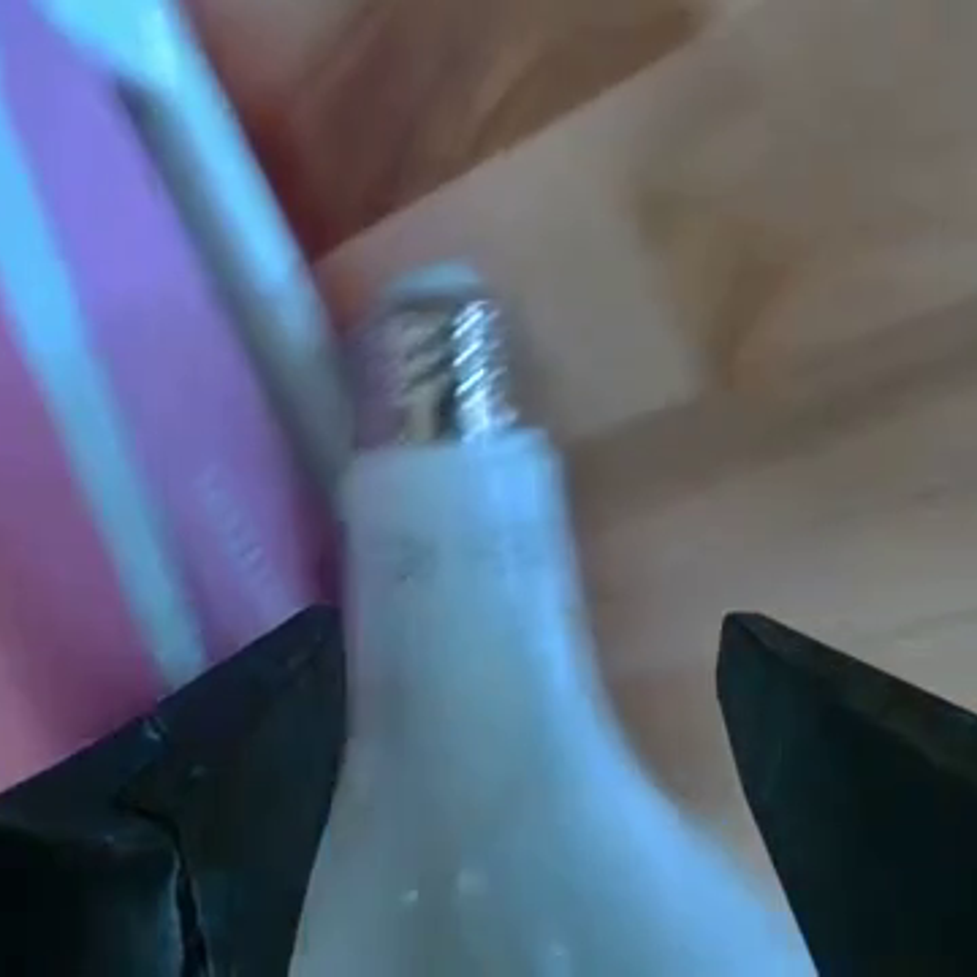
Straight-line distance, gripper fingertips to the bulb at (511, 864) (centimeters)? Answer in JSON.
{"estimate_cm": 2.6}
